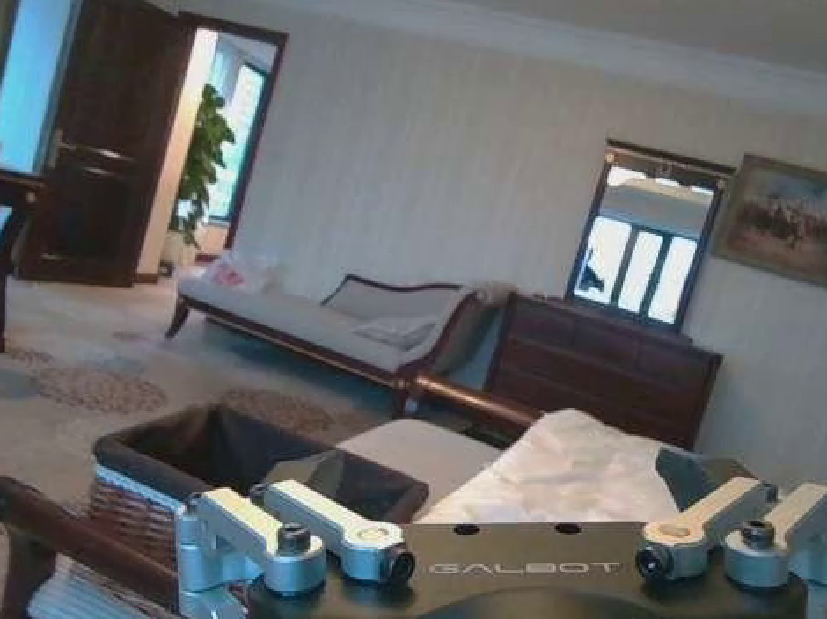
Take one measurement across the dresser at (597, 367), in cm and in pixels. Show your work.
Physical span ≈ 147.9 cm
Opposite edges: (500, 341), (708, 397)
Span in pixels = √((708 − 500)² + (397 − 341)²) = 215 px
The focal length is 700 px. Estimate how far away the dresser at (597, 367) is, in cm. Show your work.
Distance = focal length × physical span / span in pixels = 700 × 147.9 / 215 = 481.5 cm
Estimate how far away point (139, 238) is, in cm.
645.7
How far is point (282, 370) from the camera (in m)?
5.45
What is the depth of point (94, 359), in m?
4.33
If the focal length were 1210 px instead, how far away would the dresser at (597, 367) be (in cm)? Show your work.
Distance = focal length × physical span / span in pixels = 1210 × 147.9 / 215 = 832.4 cm
